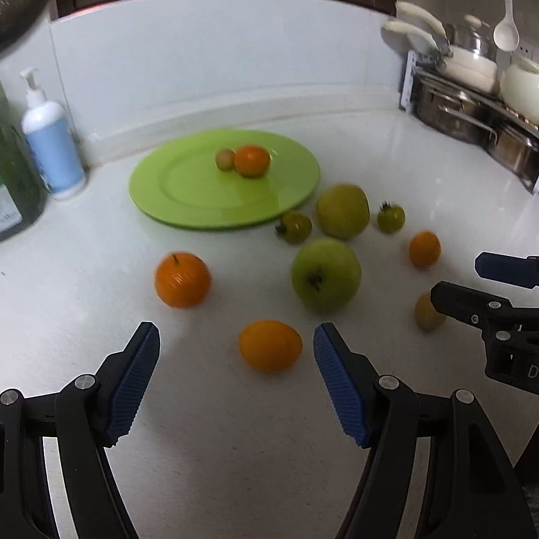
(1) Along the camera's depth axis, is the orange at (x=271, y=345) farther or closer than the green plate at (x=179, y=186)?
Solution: Closer
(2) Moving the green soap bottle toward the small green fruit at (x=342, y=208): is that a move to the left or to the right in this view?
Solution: Right
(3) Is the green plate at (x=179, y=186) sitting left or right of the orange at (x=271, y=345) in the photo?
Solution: Left
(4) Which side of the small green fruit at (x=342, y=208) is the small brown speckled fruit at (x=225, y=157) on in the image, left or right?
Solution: Left
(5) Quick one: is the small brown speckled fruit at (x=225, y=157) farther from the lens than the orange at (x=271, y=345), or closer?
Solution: Farther
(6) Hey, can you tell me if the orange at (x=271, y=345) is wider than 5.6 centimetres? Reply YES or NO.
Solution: NO
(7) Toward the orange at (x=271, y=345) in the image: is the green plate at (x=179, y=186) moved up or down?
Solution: Down
